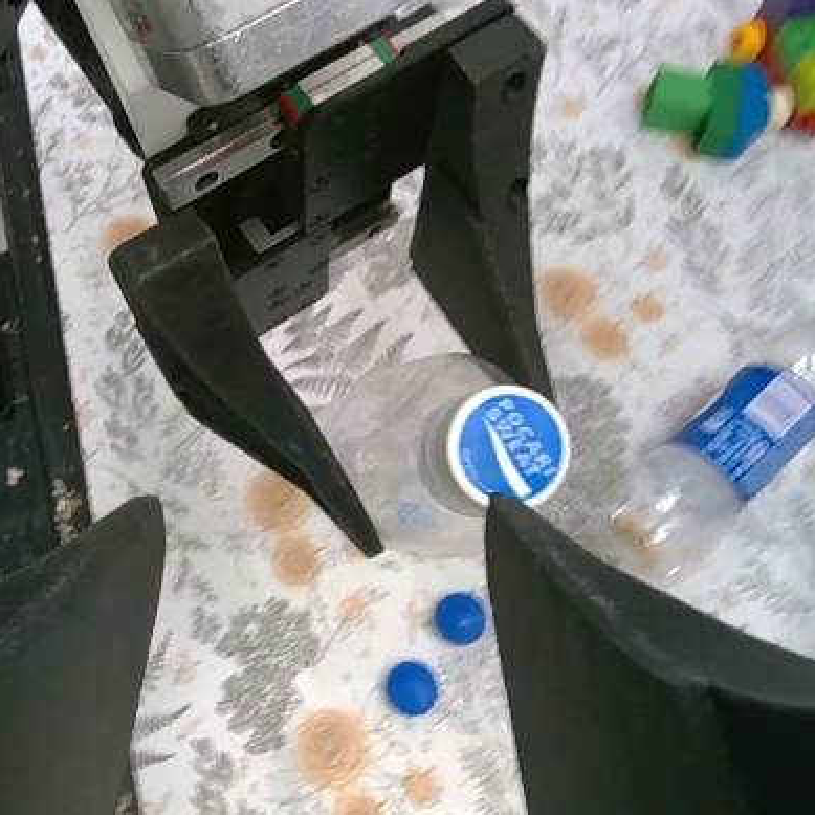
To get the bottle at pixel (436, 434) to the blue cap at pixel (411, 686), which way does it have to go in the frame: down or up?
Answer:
down
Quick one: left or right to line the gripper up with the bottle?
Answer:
right
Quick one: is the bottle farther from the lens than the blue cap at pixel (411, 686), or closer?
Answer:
closer
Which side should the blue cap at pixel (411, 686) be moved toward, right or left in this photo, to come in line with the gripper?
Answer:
left
